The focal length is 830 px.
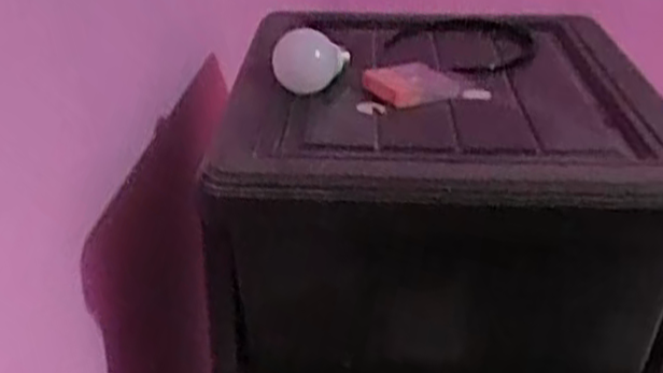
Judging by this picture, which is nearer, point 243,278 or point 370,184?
point 370,184

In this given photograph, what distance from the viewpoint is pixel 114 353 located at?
1134mm

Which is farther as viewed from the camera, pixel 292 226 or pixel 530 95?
pixel 530 95

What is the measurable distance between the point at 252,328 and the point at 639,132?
33.9 cm

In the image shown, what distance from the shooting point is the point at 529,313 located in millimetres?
654

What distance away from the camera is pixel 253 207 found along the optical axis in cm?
57.9

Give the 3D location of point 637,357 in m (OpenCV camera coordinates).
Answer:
(0.248, 0.139, 0.676)

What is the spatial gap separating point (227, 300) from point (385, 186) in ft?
0.571

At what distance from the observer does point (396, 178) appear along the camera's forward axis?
0.554 meters

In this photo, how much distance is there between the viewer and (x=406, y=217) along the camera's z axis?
57.0 centimetres

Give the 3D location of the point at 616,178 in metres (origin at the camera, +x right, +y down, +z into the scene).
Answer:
(0.191, -0.005, 0.561)

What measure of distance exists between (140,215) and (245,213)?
0.424m

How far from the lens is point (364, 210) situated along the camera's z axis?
570 mm

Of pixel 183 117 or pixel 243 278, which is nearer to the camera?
pixel 243 278

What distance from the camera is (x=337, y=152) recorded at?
1.924ft

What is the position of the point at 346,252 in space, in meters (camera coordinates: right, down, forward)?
(0.011, 0.049, 0.619)

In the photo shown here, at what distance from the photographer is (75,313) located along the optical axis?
112.2 cm

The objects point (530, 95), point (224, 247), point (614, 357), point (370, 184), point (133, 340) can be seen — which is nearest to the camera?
point (370, 184)

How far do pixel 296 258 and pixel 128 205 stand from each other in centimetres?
40.6

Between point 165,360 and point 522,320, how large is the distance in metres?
0.624

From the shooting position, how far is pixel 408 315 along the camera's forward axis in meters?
0.673

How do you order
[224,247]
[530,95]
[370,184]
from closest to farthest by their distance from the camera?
[370,184] → [224,247] → [530,95]

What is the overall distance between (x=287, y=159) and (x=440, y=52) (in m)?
0.313
